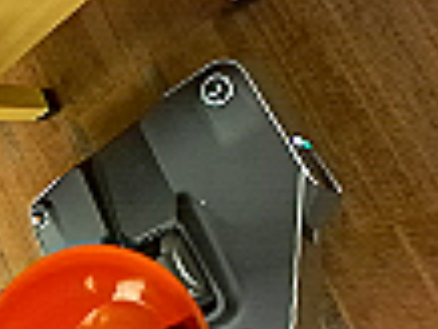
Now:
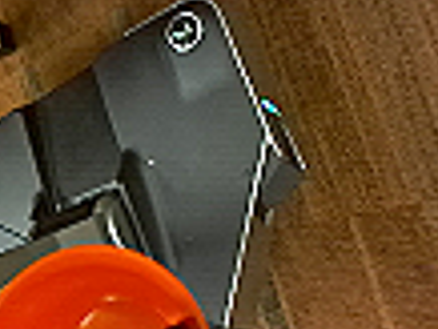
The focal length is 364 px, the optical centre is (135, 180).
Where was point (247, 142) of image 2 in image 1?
[284, 177]
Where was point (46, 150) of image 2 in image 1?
[105, 199]
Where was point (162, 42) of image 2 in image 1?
[198, 100]
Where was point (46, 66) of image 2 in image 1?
[89, 119]
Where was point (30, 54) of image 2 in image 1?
[74, 112]
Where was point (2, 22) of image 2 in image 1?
[46, 88]
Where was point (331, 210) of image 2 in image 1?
[375, 221]
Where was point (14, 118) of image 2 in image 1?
[75, 173]
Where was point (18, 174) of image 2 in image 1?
[83, 223]
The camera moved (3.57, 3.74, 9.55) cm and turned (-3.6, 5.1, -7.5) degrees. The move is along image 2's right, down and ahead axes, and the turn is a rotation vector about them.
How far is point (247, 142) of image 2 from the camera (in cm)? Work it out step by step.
Match in image 1: (284, 177)
Lens distortion: small
With the camera's turn undone = (284, 177) rotated by (3.6, -5.1, 7.5) degrees = (248, 171)
Disparity in y = 171 - 142 = 29 px
Pixels from centre = 171 - 180 = -9 px
Depth = (focal length × move down - pixels from centre × move ahead) / disparity = (364 × 3.74 - (-9) × 9.55) / 29 = (1361.36 - (-85.95)) / 29 = 1447.31 / 29 = 49.9 cm
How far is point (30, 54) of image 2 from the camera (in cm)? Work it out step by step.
Match in image 1: (74, 112)
Lens distortion: small
With the camera's turn undone = (74, 112) rotated by (3.6, -5.1, 7.5) degrees = (50, 77)
Disparity in y = 77 - 54 = 23 px
Pixels from centre = 77 - 180 = -103 px
Depth = (focal length × move down - pixels from centre × move ahead) / disparity = (364 × 3.74 - (-103) × 9.55) / 23 = (1361.36 - (-983.65)) / 23 = 2345.01 / 23 = 102.0 cm
